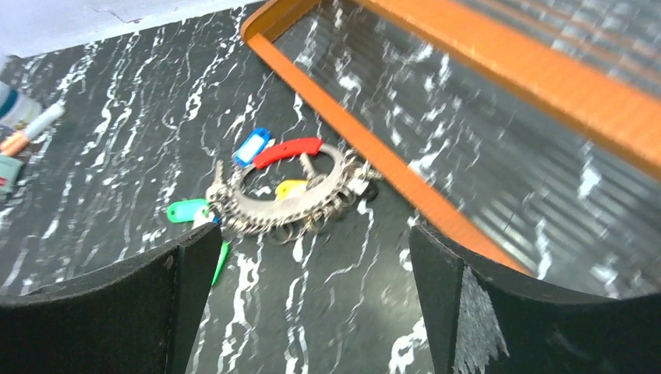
Need to know if the surface at (x=25, y=287) is further from the camera than the surface at (x=165, y=342). Reply YES or NO.
YES

Tell me if the surface at (x=87, y=57) is nearer to the camera than 100 cm. Reply YES or NO.
YES

The surface at (x=185, y=319) vs the surface at (x=623, y=273), which is nearer the lens?
the surface at (x=185, y=319)

